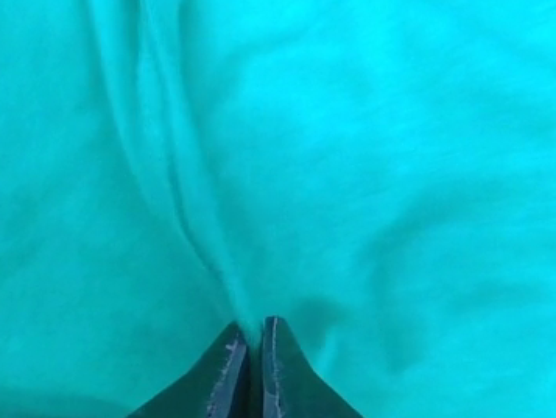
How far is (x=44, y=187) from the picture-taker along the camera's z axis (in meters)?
0.176

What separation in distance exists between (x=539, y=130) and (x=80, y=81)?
0.146 meters

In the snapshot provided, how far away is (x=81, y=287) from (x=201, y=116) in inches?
2.41

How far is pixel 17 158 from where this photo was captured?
174 millimetres

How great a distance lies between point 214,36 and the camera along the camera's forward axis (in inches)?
7.09

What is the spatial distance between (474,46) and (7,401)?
0.591 feet

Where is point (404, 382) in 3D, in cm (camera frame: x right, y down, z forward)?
(4.2, 5.8, 20.1)

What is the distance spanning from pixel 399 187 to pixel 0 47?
0.405ft

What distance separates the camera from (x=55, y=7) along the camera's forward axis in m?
0.174

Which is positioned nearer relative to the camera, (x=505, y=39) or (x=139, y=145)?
(x=139, y=145)

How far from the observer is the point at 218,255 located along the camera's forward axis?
0.185 m

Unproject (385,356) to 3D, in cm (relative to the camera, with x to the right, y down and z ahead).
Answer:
(3.5, 4.8, 19.8)

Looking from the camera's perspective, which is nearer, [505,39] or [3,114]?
[3,114]

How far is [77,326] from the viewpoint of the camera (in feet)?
0.589

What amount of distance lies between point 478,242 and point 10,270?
0.483ft

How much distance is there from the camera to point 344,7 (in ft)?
0.615

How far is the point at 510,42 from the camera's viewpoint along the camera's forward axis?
0.660 ft

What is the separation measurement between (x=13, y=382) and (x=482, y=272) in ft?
0.500

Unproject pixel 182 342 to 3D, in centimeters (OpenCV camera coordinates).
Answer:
(-2.9, 4.0, 18.3)

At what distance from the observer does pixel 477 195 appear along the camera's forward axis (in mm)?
203

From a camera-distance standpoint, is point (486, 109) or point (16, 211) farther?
point (486, 109)
